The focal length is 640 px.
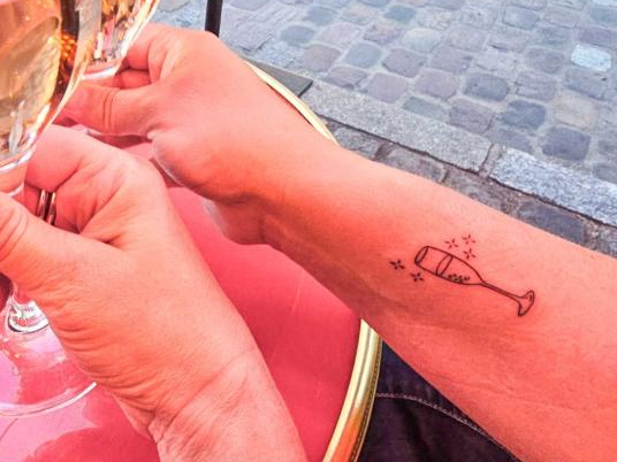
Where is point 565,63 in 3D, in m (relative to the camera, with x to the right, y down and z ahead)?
(1.60, -1.07, 4.25)

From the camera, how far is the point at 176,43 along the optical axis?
4.00ft

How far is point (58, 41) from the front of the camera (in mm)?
634

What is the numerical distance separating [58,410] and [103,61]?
55 centimetres

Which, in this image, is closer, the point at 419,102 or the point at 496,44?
the point at 419,102

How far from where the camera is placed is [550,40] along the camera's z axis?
4.49m

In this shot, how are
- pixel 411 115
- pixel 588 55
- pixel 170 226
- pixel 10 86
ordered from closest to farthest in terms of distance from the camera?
pixel 10 86 < pixel 170 226 < pixel 411 115 < pixel 588 55

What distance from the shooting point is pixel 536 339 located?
1.07 m

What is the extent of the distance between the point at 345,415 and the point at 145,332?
13.0 inches

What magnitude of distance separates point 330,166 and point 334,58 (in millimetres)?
3027

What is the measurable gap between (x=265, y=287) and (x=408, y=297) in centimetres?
25

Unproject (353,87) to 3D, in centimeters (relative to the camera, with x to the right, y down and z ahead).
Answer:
(26, -84, 376)

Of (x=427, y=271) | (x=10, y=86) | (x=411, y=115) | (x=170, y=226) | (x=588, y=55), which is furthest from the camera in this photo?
(x=588, y=55)

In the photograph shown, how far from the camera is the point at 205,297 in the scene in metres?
0.92

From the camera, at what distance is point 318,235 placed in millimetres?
1134

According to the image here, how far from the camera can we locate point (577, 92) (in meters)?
3.98

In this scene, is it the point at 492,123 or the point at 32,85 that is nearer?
the point at 32,85

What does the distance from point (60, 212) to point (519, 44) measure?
407cm

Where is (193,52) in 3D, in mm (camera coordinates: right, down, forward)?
(-221, -346, 1202)

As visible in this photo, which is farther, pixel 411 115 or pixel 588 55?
pixel 588 55

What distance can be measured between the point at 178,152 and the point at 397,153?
225 cm

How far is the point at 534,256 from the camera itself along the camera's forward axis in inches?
44.4

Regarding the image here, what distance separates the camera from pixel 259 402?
0.91 meters
